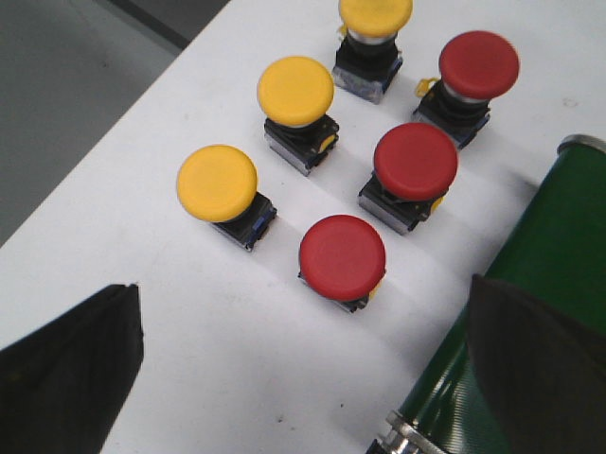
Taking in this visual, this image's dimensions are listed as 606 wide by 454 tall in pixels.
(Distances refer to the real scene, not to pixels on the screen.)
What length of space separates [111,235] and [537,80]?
0.288m

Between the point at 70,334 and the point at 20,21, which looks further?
the point at 20,21

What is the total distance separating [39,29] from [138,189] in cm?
126.6

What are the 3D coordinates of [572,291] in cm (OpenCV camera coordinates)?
(11.3, 3.6, 19.7)

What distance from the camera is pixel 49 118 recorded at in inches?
47.59

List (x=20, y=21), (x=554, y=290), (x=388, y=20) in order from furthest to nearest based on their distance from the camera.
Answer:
(x=20, y=21) → (x=388, y=20) → (x=554, y=290)

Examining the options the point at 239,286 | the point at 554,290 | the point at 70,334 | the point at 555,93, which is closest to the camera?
the point at 70,334

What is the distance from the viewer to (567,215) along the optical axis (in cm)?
20.7

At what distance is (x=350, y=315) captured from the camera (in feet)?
0.874

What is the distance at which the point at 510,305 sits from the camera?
0.088m

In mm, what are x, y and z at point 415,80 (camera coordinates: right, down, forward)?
(73, -83, 307)

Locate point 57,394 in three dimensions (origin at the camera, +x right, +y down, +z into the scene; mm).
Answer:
(-36, 28, 69)

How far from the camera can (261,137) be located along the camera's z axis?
0.301m

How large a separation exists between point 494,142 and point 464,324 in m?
0.138

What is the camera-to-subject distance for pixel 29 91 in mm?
1236

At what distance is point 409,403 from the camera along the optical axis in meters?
0.194

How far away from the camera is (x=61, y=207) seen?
295mm

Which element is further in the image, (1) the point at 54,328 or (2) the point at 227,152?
(2) the point at 227,152

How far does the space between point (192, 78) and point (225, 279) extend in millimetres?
140

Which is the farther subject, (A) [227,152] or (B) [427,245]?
(B) [427,245]

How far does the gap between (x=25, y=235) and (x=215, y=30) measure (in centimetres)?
18.4

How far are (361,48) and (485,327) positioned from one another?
0.646ft

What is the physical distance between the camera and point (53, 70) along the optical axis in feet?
4.100
